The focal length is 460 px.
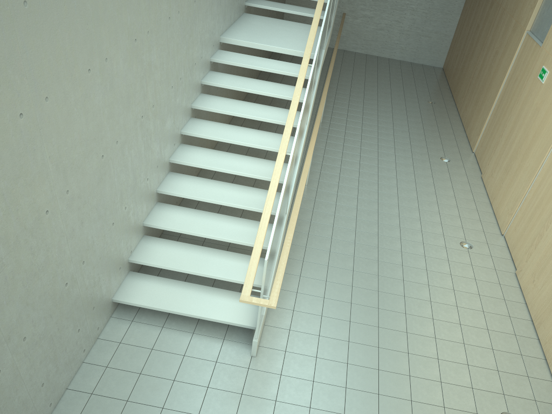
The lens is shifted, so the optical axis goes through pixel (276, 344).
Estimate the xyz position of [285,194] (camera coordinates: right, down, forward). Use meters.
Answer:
(0.10, -1.51, 4.61)

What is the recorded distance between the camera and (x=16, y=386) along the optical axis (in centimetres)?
328

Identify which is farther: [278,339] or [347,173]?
[347,173]

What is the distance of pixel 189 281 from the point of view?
528 centimetres

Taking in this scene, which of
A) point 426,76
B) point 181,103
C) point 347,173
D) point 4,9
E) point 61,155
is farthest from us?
point 426,76

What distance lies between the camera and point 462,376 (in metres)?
4.76

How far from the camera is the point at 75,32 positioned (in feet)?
10.4

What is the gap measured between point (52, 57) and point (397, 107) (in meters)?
9.12

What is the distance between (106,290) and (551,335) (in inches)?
188

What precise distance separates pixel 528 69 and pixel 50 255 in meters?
7.71

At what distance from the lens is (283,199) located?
172 inches

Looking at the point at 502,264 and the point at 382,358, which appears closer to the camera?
the point at 382,358

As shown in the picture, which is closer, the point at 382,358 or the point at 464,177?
the point at 382,358

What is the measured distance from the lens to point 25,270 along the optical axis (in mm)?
3119

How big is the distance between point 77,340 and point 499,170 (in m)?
6.96

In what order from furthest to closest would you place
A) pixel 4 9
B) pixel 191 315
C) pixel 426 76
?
pixel 426 76
pixel 191 315
pixel 4 9

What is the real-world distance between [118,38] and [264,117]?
2571 millimetres

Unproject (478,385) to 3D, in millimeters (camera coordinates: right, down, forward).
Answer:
(2080, 426, 4694)

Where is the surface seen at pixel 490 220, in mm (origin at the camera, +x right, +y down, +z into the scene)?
(3354, -1939, 7168)

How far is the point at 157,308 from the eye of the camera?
4.68 metres

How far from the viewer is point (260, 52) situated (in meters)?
10.3

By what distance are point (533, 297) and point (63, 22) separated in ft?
17.9

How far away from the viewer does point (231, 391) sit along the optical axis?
427 cm
